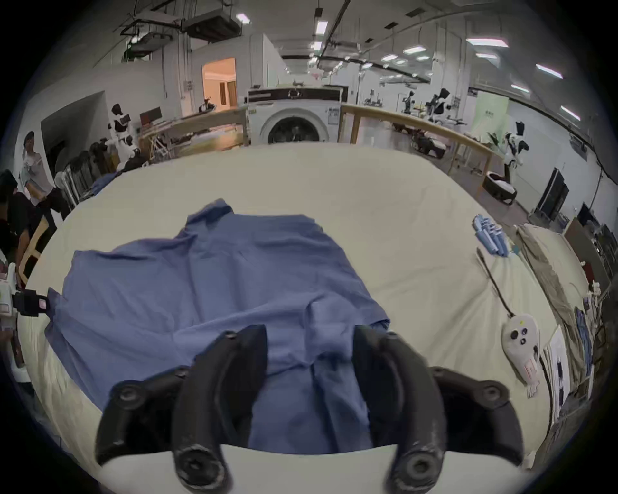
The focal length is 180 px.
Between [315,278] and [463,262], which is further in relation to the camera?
[463,262]

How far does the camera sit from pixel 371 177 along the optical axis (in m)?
0.472

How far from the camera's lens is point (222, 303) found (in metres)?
0.184

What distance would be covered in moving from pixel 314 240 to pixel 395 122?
1239 mm

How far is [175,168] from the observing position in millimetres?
582

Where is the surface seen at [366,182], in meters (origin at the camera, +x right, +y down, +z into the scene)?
(0.151, -0.170, 0.446)

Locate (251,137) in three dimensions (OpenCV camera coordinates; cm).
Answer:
(-38.4, -73.3, 105.0)

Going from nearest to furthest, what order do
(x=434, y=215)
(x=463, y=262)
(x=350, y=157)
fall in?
1. (x=463, y=262)
2. (x=434, y=215)
3. (x=350, y=157)

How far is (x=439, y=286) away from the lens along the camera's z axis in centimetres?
22.1

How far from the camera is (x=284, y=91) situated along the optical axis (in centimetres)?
84.0

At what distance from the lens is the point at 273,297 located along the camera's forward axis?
0.633 feet

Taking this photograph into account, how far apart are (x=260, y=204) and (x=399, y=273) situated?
0.926 ft

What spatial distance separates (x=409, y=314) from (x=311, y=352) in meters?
0.131

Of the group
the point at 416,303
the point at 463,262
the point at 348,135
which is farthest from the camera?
the point at 348,135

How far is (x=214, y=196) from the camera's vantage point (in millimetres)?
384

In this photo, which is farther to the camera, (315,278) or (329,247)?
(329,247)

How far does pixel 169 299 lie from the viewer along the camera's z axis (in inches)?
7.28

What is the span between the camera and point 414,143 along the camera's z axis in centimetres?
312.7

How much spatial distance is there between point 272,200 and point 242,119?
120.9 centimetres

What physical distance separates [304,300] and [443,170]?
354.3cm

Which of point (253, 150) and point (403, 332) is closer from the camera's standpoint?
point (403, 332)

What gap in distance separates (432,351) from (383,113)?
1295 millimetres

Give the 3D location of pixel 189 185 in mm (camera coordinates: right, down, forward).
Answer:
(-346, -178, 441)
